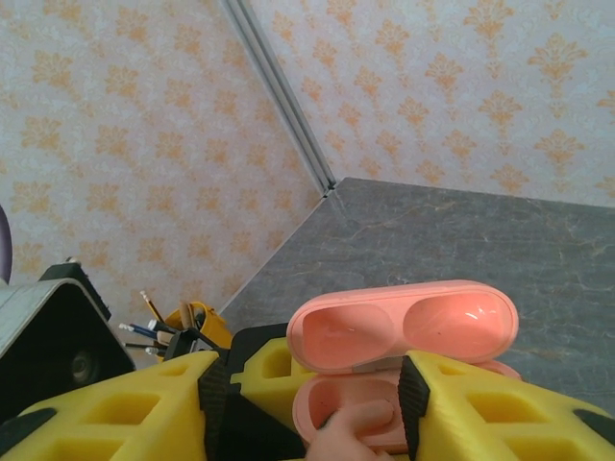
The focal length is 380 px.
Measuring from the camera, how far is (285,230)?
0.888m

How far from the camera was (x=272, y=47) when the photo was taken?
0.737 metres

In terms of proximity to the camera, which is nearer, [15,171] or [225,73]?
[15,171]

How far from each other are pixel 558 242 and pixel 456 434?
55.4 centimetres

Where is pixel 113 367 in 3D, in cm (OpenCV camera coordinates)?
(-5.3, 3.8, 10.0)

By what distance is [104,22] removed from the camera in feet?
1.868

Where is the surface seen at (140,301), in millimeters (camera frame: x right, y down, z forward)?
(-312, 135, 683)

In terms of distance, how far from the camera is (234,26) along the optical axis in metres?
0.707

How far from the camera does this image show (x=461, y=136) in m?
0.600

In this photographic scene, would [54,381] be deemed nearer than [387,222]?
Yes

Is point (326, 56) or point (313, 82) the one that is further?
point (313, 82)

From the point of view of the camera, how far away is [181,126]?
0.677 metres

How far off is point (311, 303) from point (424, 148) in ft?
2.046

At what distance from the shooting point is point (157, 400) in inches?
2.67

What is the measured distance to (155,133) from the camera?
2.131 ft

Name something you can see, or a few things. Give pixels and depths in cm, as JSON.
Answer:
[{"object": "coral-pink charging case", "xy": [404, 331], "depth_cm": 9.9}]

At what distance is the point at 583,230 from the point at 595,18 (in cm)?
26.4

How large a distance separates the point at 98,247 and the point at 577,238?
723mm
